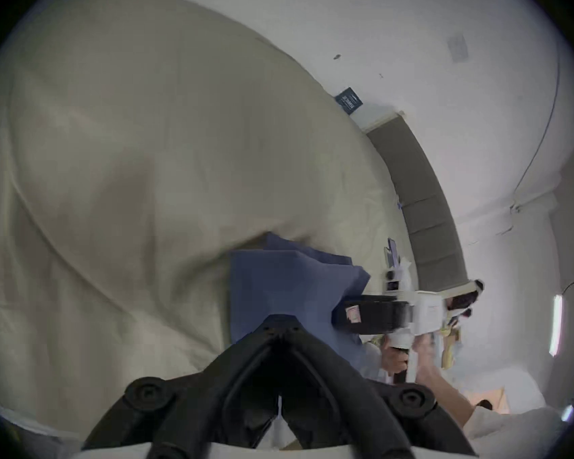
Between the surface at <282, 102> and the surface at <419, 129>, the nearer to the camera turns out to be the surface at <282, 102>.
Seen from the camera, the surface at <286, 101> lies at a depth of 349 millimeters.
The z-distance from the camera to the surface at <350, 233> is 371 millimeters.
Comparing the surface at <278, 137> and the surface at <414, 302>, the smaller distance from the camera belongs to the surface at <414, 302>.
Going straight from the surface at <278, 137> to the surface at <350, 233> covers 227 millimeters.
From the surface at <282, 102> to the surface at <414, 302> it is 416 millimeters.
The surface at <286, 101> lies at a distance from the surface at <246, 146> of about 226 millimeters.
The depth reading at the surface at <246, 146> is 211 millimeters.
